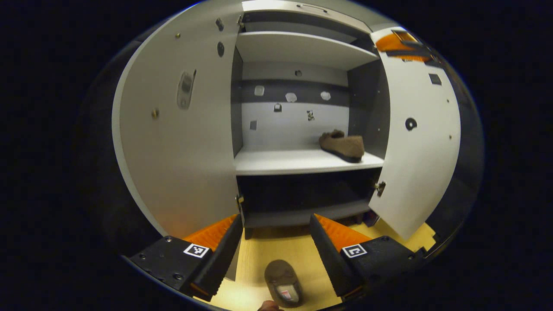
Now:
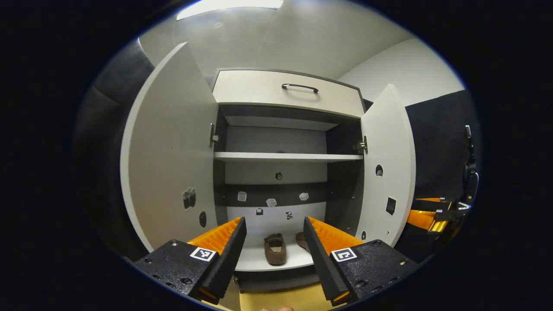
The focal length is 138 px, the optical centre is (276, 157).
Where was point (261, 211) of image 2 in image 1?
[279, 108]
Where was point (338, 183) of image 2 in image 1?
[361, 83]
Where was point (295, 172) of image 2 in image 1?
[315, 71]
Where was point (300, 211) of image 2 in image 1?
[323, 112]
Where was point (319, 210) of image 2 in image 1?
[342, 115]
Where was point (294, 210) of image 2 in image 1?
[316, 109]
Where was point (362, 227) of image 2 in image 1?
[394, 117]
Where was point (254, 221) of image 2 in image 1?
[272, 119]
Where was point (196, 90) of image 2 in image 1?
out of view
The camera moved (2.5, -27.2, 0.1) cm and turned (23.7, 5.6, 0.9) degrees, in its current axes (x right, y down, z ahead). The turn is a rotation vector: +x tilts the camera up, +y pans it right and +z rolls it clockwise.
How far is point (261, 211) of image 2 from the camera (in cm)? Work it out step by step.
In image 1: (279, 108)
Lens distortion: too large to triangulate
Depth by eye: about 57.9 cm
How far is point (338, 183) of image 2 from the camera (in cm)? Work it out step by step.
In image 1: (361, 83)
Lens distortion: too large to triangulate
Depth by eye: about 53.9 cm
